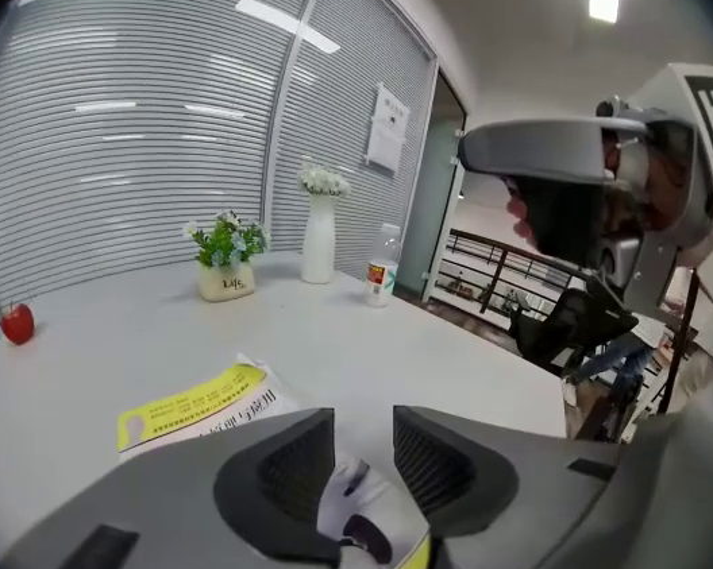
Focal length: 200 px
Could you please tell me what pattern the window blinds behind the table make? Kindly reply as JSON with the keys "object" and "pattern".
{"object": "window blinds", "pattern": "horizontal stripes"}
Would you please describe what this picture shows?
A gripper's dark jaws are in front of a pale table holding a yellow-and-white printed book or booklet, a small potted plant, a white vase of flowers, a bottle and a red apple-like object, with blinds behind and another robotic device at the right.
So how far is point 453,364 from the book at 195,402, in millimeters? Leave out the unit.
361
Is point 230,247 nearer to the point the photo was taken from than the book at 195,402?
no
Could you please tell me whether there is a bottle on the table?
Yes, there is.
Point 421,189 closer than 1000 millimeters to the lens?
no
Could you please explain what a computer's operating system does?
An operating system manages a computer's hardware and lets other programs run on it.
